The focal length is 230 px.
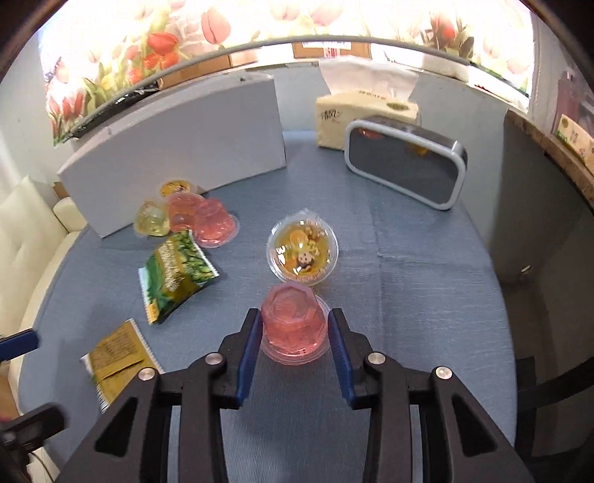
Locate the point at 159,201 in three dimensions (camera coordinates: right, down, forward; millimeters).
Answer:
(-144, -59, 211)

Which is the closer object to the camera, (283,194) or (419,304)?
(419,304)

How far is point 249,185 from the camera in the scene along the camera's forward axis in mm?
262

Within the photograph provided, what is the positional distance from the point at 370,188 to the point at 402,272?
114 mm

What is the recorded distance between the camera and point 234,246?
0.658 ft

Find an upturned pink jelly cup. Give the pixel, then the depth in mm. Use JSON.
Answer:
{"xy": [293, 321], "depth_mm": 108}

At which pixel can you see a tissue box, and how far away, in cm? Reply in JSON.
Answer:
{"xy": [366, 110], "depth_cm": 22.8}

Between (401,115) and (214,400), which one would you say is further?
(401,115)

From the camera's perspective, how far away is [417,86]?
0.31 m

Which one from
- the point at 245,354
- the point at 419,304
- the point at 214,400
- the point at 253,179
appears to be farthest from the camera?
the point at 253,179

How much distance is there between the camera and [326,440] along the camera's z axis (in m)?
0.10

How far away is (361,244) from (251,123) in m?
0.18

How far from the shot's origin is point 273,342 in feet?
0.41

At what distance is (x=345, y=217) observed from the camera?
0.21 metres

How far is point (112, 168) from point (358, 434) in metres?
0.33

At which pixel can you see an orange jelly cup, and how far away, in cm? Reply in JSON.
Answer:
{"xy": [303, 252], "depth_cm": 14.3}

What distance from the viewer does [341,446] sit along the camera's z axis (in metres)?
0.10

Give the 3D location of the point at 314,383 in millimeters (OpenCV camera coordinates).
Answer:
(13, 77, 124)

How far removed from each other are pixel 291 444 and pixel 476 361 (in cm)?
13.6

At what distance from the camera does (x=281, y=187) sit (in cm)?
25.2

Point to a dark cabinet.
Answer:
[538, 193]
